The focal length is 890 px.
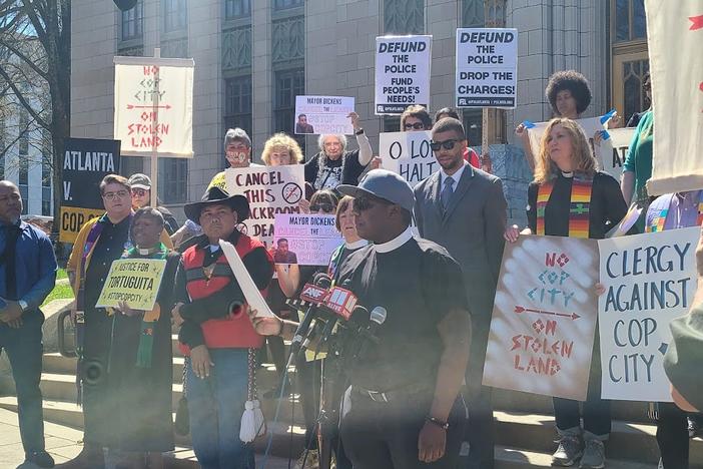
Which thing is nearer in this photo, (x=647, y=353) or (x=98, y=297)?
(x=647, y=353)

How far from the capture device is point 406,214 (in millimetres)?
4047

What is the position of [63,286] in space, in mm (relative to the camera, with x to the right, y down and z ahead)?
(-4745, 850, 14617)

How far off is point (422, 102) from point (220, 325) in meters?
4.67

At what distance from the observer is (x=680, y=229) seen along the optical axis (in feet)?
15.0

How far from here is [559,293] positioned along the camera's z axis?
533 cm

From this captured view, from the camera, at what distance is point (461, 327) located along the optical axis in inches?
153

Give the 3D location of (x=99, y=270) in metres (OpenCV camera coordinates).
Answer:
(-1.91, 0.27, 6.72)

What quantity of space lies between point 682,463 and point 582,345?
3.25 feet

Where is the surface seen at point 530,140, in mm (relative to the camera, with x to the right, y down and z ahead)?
(1415, -741, 7023)

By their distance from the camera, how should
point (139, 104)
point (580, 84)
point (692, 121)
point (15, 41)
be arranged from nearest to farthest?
point (692, 121), point (580, 84), point (139, 104), point (15, 41)

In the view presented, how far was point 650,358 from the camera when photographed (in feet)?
15.5

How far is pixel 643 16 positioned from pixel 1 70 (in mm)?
21839

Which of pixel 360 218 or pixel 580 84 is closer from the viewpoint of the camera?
pixel 360 218

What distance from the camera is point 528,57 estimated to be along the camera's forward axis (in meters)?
16.1

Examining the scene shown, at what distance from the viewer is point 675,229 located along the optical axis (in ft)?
15.1

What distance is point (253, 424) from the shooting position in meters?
5.34

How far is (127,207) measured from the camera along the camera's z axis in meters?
6.87

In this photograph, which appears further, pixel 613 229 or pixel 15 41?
pixel 15 41

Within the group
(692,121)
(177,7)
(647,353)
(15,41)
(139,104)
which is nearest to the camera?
(692,121)

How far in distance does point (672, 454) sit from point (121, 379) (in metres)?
3.80

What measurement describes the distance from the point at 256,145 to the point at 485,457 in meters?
16.8

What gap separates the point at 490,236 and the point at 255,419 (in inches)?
71.9
